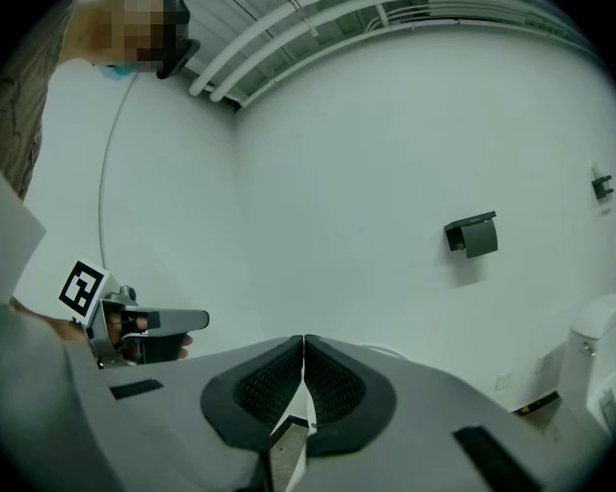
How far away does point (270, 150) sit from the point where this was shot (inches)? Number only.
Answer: 37.6
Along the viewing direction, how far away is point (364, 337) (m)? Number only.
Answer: 0.618
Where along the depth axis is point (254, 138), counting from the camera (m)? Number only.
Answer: 1.051
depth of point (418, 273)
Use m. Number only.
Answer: 0.542
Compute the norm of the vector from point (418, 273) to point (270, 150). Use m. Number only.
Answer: 1.087
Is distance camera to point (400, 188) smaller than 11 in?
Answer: no
